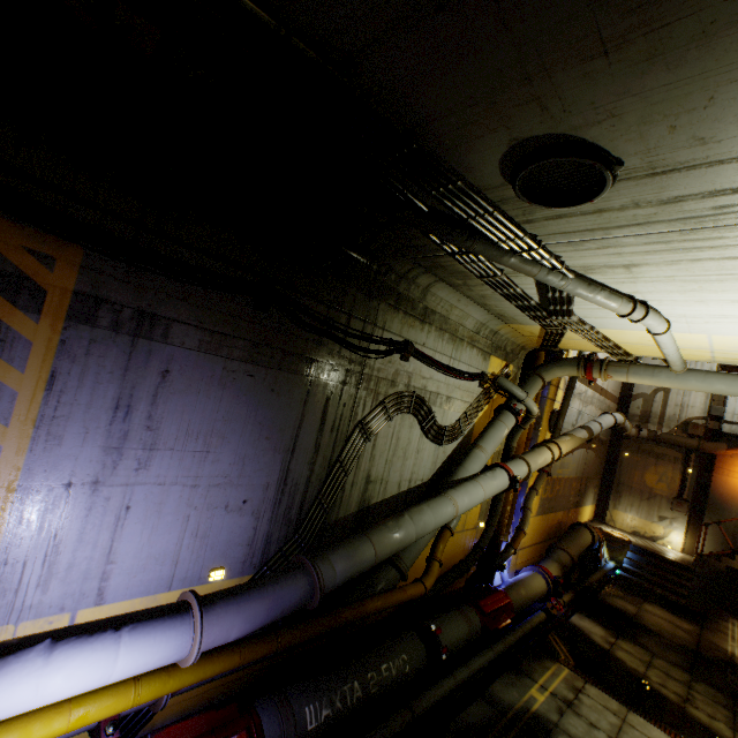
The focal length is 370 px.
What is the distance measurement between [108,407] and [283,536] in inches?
122

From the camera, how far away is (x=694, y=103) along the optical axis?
89.8 inches

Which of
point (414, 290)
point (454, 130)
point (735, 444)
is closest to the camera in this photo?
point (454, 130)

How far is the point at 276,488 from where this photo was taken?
5.37 metres

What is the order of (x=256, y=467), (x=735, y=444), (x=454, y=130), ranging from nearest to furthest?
1. (x=454, y=130)
2. (x=256, y=467)
3. (x=735, y=444)

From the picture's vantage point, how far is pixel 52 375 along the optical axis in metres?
3.48

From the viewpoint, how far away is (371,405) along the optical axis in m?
6.50

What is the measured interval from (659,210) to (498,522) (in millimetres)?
9202

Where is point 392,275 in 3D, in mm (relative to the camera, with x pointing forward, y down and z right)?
(6340, -1615, 406)

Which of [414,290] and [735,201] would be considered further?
[414,290]

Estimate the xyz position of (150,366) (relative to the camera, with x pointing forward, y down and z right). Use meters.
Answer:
(4.04, -0.03, -2.39)

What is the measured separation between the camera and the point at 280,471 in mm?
5387

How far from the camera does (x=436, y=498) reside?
6551 millimetres

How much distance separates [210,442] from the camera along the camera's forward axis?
15.1ft

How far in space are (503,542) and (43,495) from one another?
457 inches

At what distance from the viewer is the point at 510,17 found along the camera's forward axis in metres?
2.06

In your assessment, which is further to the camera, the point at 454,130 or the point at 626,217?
the point at 626,217

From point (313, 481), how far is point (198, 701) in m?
3.16

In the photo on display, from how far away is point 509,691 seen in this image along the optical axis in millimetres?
7000

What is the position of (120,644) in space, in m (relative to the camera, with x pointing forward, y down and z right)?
(3.13, 2.33, -2.11)

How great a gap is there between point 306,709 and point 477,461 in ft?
16.8

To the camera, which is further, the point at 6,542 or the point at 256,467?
the point at 256,467

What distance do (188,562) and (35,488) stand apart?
1.93 m
